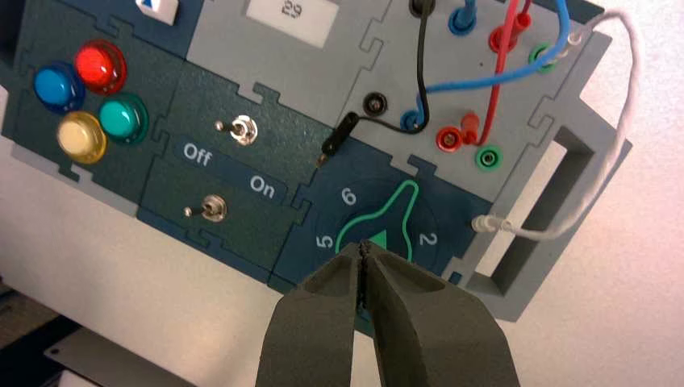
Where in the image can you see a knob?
(386, 228)
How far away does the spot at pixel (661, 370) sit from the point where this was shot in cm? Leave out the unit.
27.7
